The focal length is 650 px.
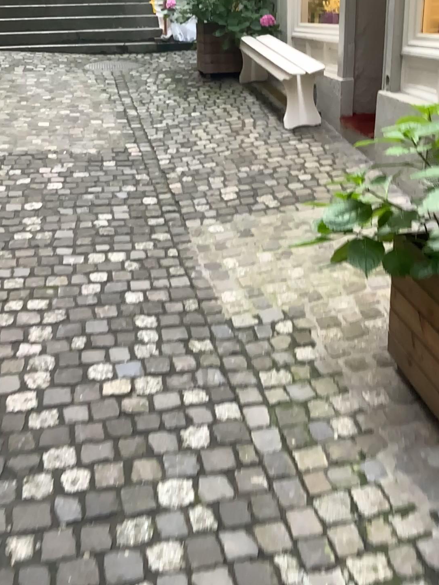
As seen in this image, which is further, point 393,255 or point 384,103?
point 384,103

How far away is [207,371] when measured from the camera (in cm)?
244

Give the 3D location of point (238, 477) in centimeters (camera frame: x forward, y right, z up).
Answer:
(198, 6, -55)

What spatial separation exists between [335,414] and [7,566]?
1.09 m

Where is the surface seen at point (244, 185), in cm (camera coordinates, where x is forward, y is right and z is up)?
(401, 15, 66)

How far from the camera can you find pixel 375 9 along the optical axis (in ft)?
12.6

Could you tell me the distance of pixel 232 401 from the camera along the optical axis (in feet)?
7.51

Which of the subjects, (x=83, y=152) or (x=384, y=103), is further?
(x=83, y=152)

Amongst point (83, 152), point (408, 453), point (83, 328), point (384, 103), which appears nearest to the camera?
point (408, 453)

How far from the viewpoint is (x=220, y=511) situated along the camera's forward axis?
6.10 feet

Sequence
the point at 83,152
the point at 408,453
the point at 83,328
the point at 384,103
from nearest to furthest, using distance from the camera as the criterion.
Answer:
the point at 408,453
the point at 83,328
the point at 384,103
the point at 83,152

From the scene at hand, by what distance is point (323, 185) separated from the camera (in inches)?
156

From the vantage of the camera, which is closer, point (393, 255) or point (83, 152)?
point (393, 255)

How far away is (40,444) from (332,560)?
3.08 ft

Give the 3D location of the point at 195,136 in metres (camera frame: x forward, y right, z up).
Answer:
(4.91, -0.18, 1.18)

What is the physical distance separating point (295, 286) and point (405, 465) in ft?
3.77

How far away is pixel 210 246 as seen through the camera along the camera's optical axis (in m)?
3.33

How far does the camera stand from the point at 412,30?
369 centimetres

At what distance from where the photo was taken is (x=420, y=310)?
2.04 metres

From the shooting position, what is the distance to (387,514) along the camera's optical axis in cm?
184

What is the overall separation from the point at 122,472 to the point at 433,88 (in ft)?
8.73

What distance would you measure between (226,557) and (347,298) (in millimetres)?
1419

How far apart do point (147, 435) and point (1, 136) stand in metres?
3.36
